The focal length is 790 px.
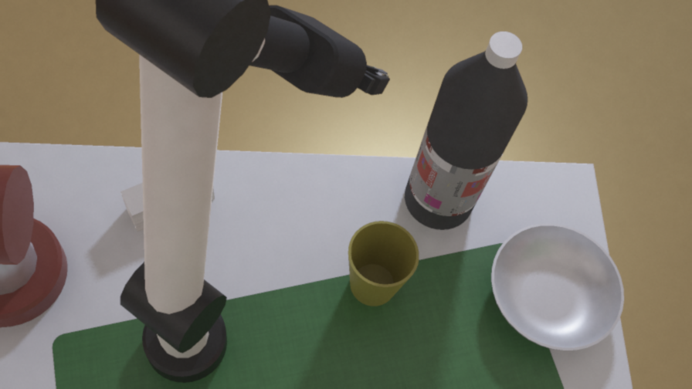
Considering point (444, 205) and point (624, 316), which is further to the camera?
point (624, 316)

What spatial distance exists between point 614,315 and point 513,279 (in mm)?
120

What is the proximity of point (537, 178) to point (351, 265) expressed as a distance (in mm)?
318

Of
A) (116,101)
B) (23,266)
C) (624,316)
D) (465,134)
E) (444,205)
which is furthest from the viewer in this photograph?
(116,101)

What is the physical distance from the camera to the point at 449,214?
0.94 m

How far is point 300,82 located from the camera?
0.68 m

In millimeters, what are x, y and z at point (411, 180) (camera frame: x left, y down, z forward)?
(-78, -16, 946)

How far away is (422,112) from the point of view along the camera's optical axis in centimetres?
198.2

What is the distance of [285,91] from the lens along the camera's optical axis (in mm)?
1973

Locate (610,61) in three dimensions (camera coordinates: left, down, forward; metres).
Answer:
(-0.706, -0.356, 2.112)

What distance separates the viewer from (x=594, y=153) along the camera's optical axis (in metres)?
1.97

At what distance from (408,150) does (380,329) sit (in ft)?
3.47

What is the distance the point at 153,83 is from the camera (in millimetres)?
479

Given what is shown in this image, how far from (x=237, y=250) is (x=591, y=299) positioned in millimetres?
425

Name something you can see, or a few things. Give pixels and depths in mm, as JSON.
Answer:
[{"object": "bowl", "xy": [557, 286], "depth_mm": 950}, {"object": "bottle", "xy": [466, 133], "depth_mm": 782}, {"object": "cup", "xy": [381, 261], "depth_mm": 933}]

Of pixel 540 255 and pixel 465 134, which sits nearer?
pixel 465 134

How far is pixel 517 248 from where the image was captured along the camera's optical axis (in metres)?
0.95

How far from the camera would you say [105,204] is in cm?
95.0
